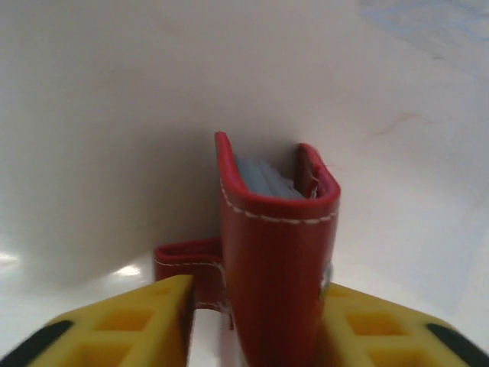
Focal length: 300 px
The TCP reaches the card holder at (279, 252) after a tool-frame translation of 6 mm to the right, 33 mm up and 21 mm back.
